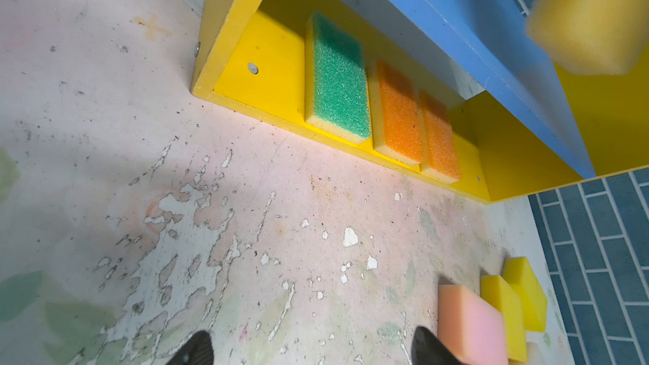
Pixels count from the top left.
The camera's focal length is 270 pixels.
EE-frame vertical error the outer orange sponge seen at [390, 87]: Up 4 cm.
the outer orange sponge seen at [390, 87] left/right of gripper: Right.
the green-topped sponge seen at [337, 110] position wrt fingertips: Right 3 cm, up 3 cm, forward 19 cm.
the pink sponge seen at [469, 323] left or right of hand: Right.
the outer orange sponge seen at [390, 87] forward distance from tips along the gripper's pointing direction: 27 cm.
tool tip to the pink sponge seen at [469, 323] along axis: 14 cm.
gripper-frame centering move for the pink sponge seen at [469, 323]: Right 18 cm, down 17 cm.
